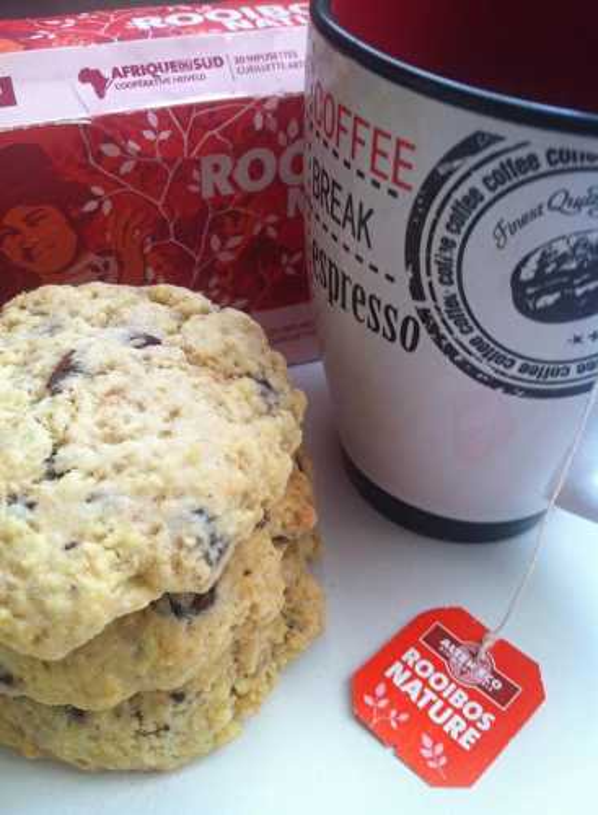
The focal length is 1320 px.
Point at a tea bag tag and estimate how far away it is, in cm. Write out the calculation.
Pixel: (447, 696)
Edge pixels: (352, 695), (545, 698)
Size in the image = √((545 - 352)² + (698 - 695)²) = 193 px
True size ≈ 3.1 cm
Depth = focal length · true size / size in the image = 1320 · 3.1 / 193 = 21.2 cm
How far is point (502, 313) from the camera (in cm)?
19.1
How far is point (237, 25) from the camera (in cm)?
24.4
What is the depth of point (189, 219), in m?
0.243
